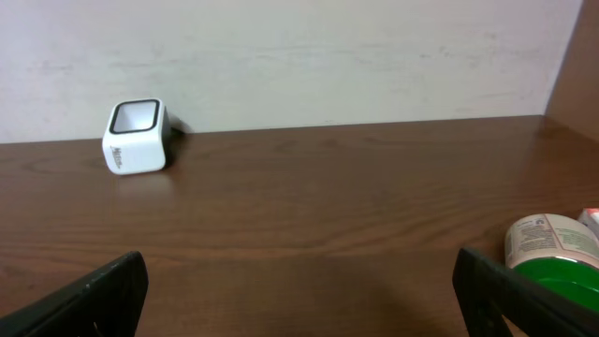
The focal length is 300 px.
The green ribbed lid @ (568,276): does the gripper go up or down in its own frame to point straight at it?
down
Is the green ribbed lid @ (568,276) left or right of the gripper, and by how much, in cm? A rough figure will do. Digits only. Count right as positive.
20
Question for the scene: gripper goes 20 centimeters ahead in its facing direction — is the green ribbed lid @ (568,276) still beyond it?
No
